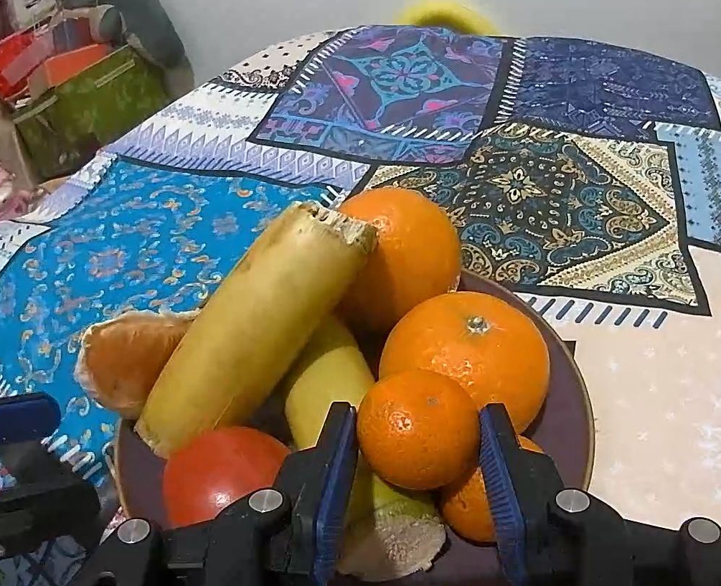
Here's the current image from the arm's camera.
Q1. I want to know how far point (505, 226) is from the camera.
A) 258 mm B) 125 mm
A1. A) 258 mm

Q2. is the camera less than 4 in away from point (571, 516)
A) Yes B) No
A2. A) Yes

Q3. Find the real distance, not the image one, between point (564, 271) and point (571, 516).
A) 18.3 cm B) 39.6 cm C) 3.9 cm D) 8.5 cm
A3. A) 18.3 cm

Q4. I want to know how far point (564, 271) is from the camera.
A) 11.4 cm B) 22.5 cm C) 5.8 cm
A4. B) 22.5 cm

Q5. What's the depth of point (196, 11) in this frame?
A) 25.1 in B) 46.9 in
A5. B) 46.9 in

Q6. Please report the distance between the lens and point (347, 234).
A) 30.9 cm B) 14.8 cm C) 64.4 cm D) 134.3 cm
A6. B) 14.8 cm

